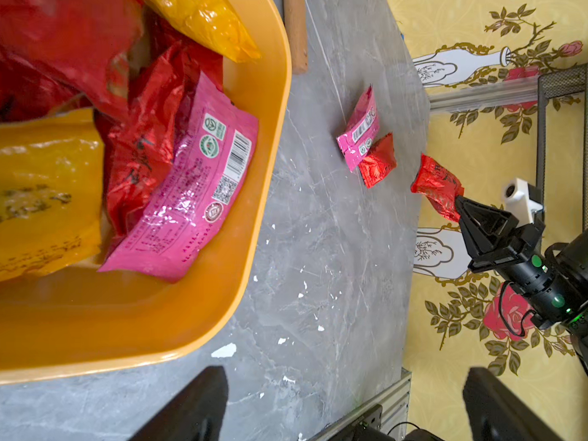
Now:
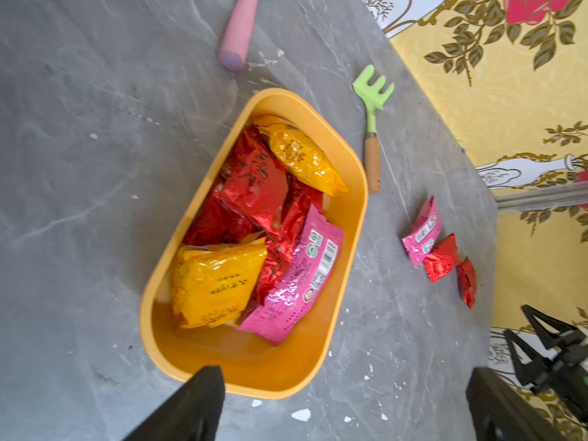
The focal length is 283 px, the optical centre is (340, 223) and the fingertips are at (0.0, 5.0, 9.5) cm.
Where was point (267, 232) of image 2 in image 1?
[95, 101]
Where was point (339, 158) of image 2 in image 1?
[243, 0]
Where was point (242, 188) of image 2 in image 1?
out of view
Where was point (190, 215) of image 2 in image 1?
out of view
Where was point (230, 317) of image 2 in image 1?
[79, 255]
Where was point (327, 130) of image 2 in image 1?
out of view
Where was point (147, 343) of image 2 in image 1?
out of view
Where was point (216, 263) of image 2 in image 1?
out of view
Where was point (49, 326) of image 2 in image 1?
out of view
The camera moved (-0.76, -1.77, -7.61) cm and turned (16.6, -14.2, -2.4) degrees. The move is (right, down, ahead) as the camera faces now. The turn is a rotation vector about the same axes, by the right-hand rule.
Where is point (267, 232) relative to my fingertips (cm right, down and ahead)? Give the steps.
Match in image 1: (95, 101)
Lens distortion: small
Corrected for the turn = (95, 101) rotated by (-16.6, 14.2, 2.4) degrees = (212, 194)
Parallax in x = 212 - 267 = -55 px
Pixels from centre = 212 - 340 = -128 px
Depth = (focal length * move right - pixels from centre * move ahead) / parallax = (283 * (-0.76) - (-128) * (-7.61)) / (-55) = (-215.08 - 974.08) / (-55) = -1189.16 / (-55) = 21.6 cm
Right of the camera = (x - centre x) * depth / focal length = (267 - 340) * 21.6 / 283 = -5.6 cm
Down from the camera = (y - centre y) * depth / focal length = (232 - 223) * 21.6 / 283 = 0.7 cm
From the fingertips = (right, down, depth) - fingertips = (-5.6, 0.7, 21.6) - (0.0, 5.0, 9.5) = (-5.6, -4.3, 12.1) cm
Between the fingers? no
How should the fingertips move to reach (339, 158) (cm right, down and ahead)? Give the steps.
Match in image 1: (243, 0)
Lens distortion: small, but non-square pixels can throw off triangulation
Depth ~ 33.6 cm
Right of the camera ~ -0.2 cm
Down from the camera ~ -7.2 cm
From the fingertips = (right, down, depth) - fingertips = (-0.2, -7.2, 33.6) - (0.0, 5.0, 9.5) = (-0.2, -12.2, 24.1) cm
Between the fingers? no
